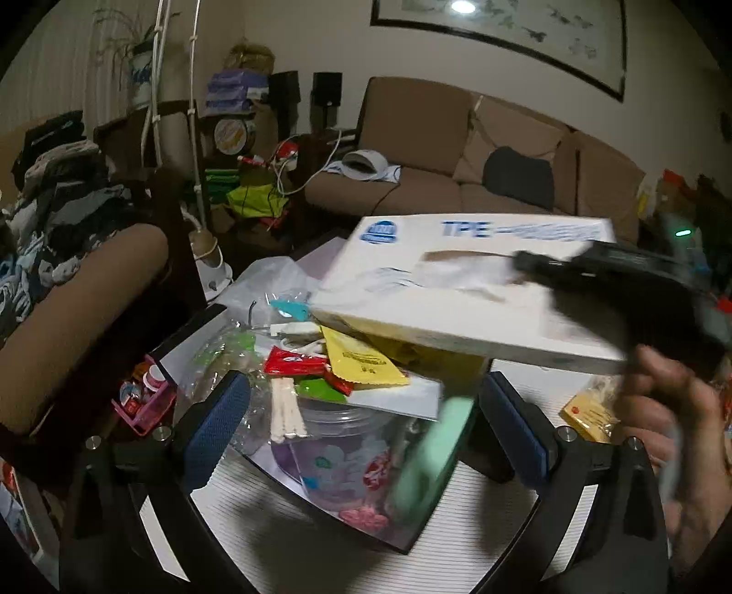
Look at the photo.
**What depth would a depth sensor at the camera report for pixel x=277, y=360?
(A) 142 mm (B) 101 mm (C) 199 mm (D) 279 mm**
(C) 199 mm

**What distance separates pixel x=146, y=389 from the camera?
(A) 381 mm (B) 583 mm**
(B) 583 mm

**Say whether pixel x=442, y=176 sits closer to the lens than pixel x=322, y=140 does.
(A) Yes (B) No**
(B) No

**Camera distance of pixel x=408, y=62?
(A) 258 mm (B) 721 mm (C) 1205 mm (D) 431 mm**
(C) 1205 mm

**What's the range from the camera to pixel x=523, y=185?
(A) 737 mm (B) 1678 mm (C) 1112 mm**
(C) 1112 mm

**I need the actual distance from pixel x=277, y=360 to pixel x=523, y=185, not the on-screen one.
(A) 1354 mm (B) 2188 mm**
(A) 1354 mm

